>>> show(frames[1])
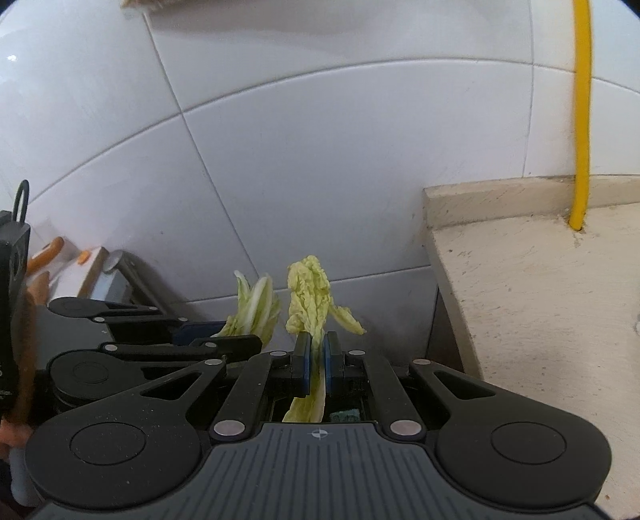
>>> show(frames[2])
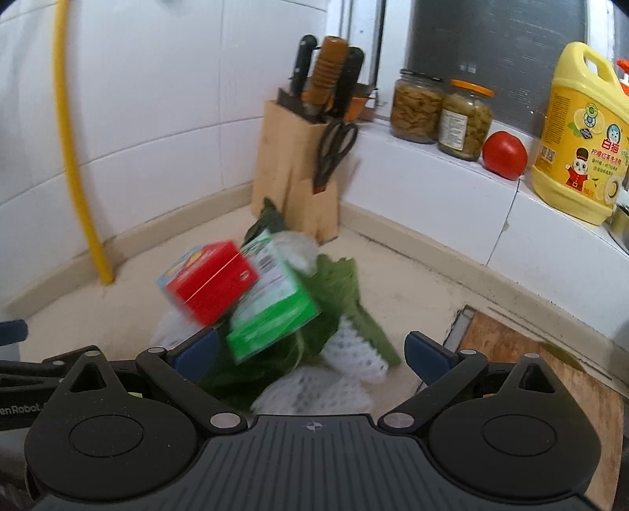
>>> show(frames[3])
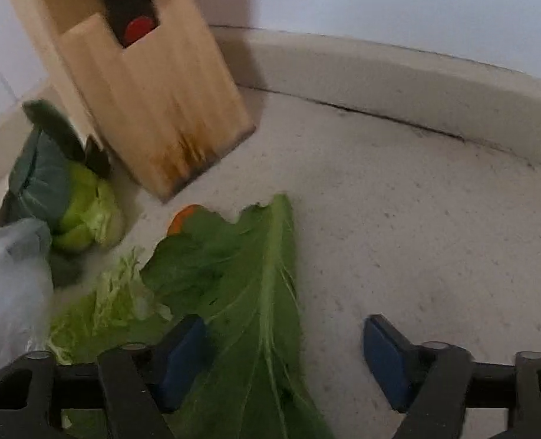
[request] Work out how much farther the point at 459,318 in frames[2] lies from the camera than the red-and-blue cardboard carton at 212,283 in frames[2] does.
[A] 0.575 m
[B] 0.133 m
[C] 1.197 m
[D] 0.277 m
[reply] [B] 0.133 m
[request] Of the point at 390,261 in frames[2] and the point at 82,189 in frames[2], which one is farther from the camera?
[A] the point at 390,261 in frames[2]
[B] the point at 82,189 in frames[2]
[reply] [A] the point at 390,261 in frames[2]
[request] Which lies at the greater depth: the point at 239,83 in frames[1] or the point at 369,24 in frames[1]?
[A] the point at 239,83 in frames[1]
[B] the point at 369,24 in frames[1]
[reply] [A] the point at 239,83 in frames[1]
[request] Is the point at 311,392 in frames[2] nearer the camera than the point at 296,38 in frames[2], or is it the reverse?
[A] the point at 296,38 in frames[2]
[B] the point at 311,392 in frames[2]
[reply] [B] the point at 311,392 in frames[2]
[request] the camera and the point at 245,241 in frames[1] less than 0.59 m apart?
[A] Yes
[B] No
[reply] [A] Yes
